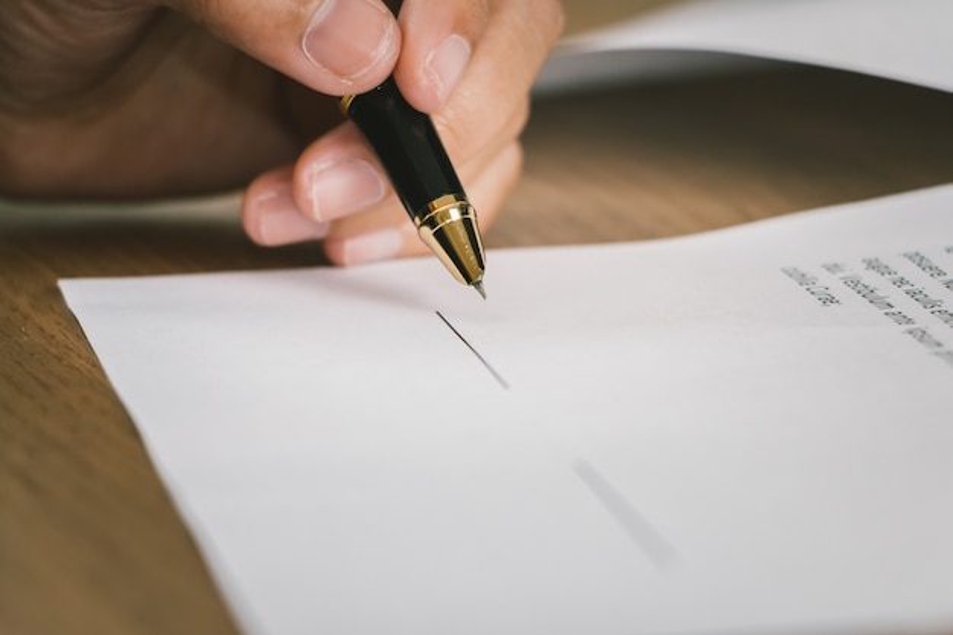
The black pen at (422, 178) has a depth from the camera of 31.3 centimeters.
